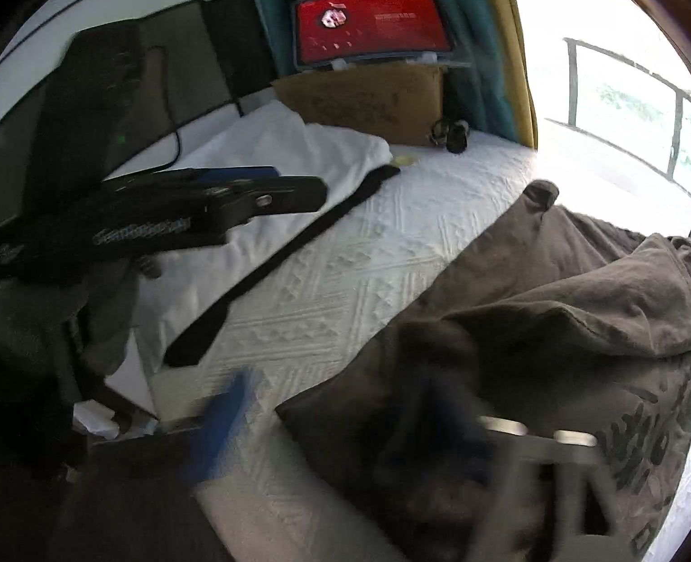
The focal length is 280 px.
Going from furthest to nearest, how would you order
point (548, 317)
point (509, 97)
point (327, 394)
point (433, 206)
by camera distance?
point (509, 97)
point (433, 206)
point (327, 394)
point (548, 317)

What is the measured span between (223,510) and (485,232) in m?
0.281

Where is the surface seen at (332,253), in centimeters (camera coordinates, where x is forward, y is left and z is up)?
(23.9, 1.1, 2.4)

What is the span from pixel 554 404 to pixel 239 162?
0.376m

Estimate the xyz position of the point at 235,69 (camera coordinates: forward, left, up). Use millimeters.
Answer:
(375, 198, 397)

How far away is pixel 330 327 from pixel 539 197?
0.251m

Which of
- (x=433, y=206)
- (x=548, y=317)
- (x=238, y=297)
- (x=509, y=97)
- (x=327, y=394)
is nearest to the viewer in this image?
(x=548, y=317)

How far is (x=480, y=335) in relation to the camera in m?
0.120

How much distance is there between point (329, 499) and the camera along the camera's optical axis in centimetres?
10.8

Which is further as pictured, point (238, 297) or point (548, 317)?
point (238, 297)

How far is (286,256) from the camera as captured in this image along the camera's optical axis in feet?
0.794

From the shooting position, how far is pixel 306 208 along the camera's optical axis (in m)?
0.139

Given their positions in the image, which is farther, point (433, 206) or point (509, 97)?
point (509, 97)

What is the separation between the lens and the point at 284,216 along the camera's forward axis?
0.803 ft

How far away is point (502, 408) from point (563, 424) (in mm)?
36

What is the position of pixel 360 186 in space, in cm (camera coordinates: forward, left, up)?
(28.6, -1.7, 10.1)

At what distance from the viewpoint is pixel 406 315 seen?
0.591ft

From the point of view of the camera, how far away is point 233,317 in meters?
0.210

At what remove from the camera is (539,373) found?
10.6 centimetres

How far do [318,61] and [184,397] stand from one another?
0.454 m

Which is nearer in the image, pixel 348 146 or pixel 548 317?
pixel 548 317

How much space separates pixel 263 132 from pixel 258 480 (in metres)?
0.381

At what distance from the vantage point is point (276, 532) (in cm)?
9.6
